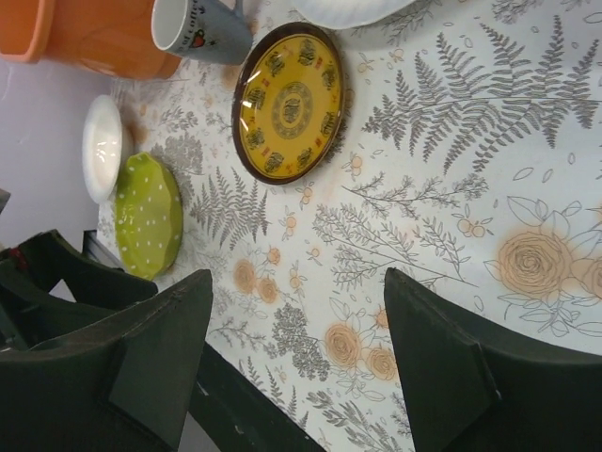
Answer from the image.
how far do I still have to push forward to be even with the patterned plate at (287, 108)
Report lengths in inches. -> 9.7 inches
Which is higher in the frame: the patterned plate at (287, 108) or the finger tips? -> The patterned plate at (287, 108)
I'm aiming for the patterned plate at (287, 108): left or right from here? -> Left
